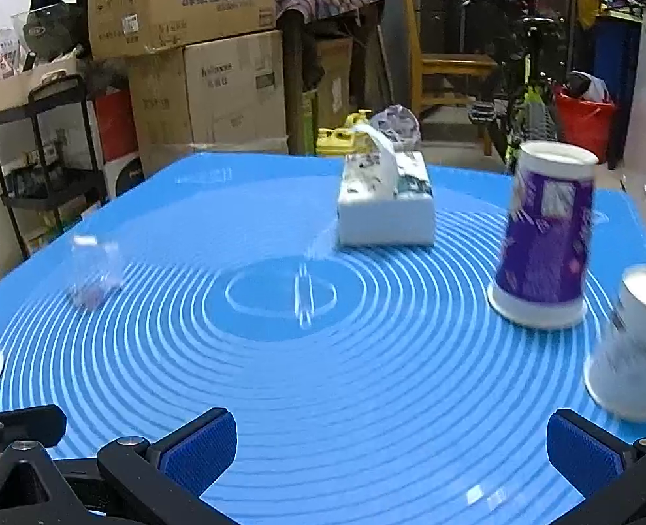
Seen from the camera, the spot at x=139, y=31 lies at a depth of 97.3 centimeters.
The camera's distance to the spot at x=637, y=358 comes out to 23.3 centimeters.
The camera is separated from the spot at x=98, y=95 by 117.2 centimeters.
